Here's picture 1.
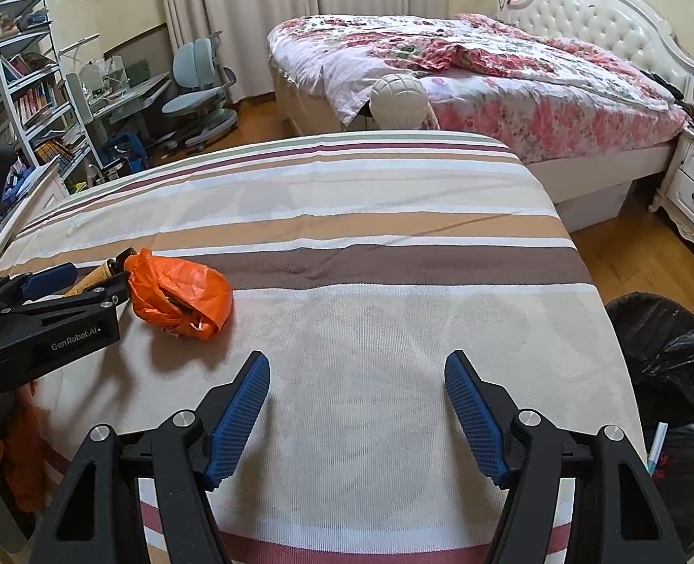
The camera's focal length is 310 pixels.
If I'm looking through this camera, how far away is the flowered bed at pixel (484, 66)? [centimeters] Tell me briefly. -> About 49.6 centimeters.
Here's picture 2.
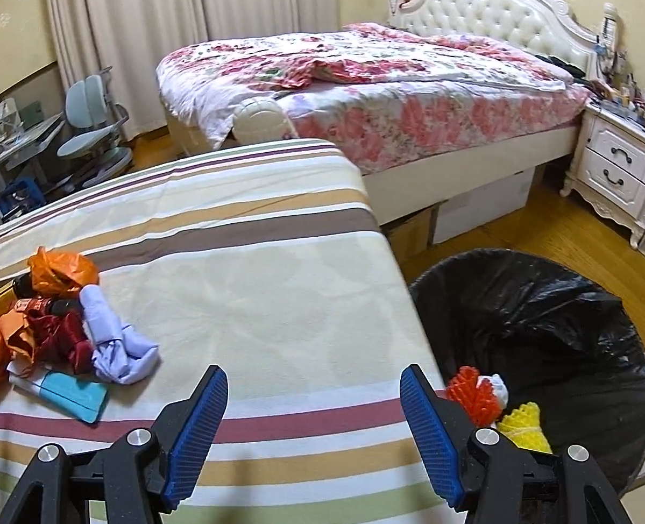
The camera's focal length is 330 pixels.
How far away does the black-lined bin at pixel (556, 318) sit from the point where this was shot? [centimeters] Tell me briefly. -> The camera is 27.4 centimeters from the black-lined bin at pixel (556, 318).
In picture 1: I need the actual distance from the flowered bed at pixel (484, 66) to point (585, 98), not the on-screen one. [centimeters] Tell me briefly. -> Approximately 32.3 centimeters.
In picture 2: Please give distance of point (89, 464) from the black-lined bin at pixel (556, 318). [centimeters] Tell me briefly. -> Looks like 37.1 centimeters.
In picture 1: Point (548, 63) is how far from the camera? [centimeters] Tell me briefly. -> The camera is 55.8 centimeters from point (548, 63).
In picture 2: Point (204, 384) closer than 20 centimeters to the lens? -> Yes.
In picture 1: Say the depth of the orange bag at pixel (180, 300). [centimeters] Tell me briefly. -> I'd estimate 13.0 centimeters.
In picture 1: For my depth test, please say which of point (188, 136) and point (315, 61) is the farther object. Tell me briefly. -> Point (188, 136) is deeper.
